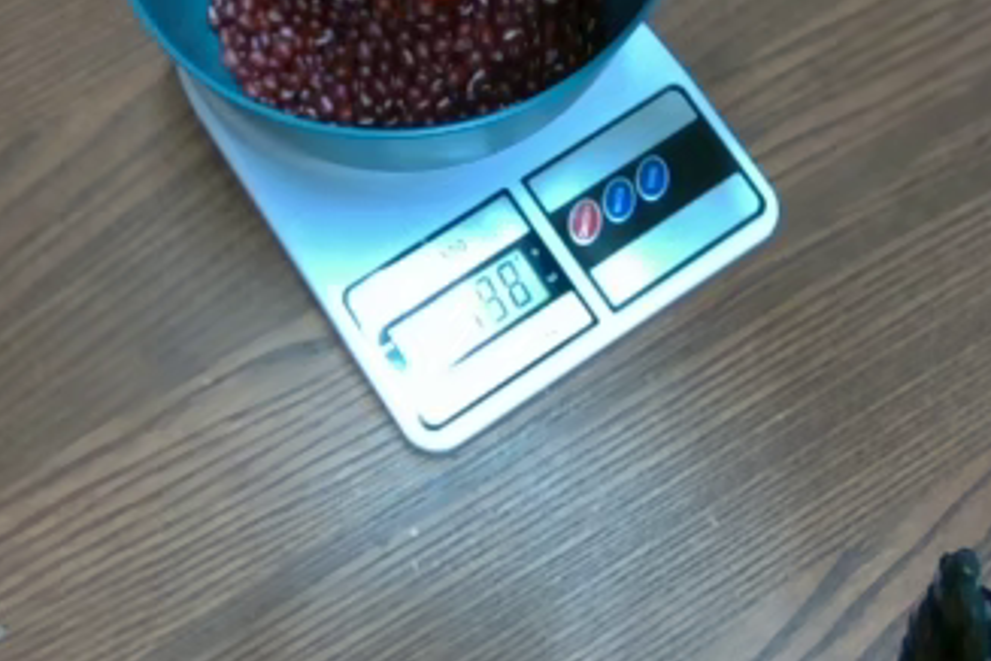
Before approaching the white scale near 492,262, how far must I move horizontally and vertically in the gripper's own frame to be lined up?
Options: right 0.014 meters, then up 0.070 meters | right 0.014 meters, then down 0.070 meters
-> right 0.014 meters, then down 0.070 meters
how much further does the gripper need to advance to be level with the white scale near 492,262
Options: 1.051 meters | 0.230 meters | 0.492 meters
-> 0.230 meters
